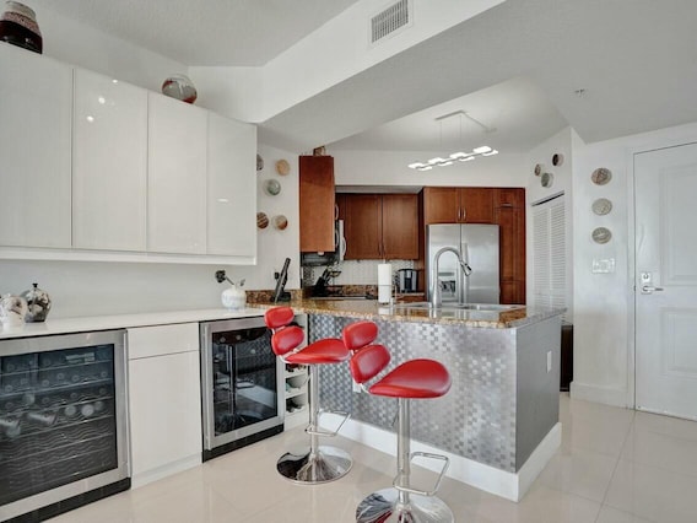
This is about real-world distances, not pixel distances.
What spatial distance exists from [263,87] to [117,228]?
157cm

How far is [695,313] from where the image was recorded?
301 cm

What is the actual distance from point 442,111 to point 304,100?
155cm

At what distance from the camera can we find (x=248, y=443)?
261 centimetres

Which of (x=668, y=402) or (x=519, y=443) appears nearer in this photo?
(x=519, y=443)

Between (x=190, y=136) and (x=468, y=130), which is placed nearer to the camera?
(x=190, y=136)

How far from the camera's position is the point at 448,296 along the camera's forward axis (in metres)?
4.87

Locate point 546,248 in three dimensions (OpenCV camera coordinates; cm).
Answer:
(241, -16, 451)

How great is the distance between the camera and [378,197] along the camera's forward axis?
5162mm

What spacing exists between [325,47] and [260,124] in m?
0.87

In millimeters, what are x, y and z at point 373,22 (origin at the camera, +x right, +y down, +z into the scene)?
(149, -1400, 2189)

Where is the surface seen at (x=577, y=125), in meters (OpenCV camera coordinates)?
(1.92, -1.13, 3.10)

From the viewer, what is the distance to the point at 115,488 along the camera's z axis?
6.70ft

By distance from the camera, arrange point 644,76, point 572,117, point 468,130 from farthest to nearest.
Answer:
point 468,130, point 572,117, point 644,76

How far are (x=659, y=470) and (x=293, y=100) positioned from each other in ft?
11.0

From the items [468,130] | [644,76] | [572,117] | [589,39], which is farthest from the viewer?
[468,130]

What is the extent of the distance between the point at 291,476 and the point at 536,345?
5.29 ft

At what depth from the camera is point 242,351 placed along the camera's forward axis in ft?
8.85

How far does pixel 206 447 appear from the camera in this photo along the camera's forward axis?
237 cm

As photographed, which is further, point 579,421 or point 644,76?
point 579,421

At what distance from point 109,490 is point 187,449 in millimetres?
406

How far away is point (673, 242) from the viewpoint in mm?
3103

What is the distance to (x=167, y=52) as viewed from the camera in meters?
2.83
